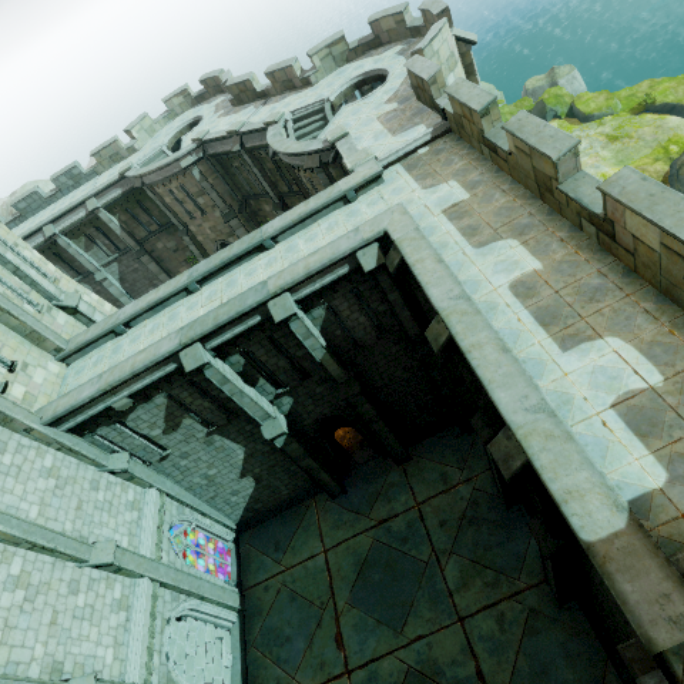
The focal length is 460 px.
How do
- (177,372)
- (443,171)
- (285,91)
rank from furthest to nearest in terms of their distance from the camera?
(285,91) → (177,372) → (443,171)

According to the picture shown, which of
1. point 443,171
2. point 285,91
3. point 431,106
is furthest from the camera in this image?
point 285,91

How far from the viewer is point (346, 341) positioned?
52.9ft

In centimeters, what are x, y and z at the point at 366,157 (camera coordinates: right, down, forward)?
(91, -670, 1584)

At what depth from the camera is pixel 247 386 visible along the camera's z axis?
16.2 meters

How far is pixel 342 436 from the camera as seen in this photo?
22.2 meters

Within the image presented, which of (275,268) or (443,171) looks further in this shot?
(275,268)

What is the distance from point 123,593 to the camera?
1525 cm

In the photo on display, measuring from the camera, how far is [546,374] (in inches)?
344

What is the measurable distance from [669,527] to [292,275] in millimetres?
10321

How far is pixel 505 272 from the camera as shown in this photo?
10621 millimetres

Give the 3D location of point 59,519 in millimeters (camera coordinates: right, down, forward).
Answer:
(-8487, 5237, 14564)

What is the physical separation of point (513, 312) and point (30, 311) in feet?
56.6

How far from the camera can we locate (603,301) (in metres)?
9.04

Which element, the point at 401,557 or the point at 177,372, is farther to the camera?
the point at 401,557

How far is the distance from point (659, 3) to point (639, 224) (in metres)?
66.3

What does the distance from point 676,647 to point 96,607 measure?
1458cm

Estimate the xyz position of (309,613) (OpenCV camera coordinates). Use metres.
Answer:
(-1.17, 10.11, 18.32)

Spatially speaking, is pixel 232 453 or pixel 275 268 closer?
pixel 275 268

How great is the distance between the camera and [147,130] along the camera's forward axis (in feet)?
109

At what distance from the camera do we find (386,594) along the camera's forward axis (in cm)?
1741

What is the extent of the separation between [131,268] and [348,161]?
979 inches

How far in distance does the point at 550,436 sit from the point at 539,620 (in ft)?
34.9
